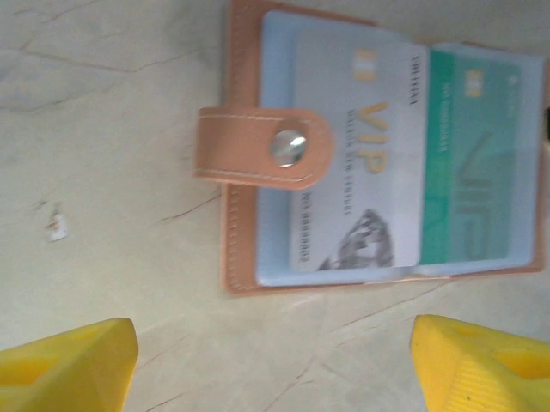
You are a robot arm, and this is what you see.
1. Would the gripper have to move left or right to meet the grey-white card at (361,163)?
right
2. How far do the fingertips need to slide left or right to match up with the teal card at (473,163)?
0.085 m right
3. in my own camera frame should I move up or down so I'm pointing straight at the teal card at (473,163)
up
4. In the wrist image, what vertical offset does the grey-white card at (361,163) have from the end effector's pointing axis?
0.032 m up
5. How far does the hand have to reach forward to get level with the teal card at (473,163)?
0.067 m
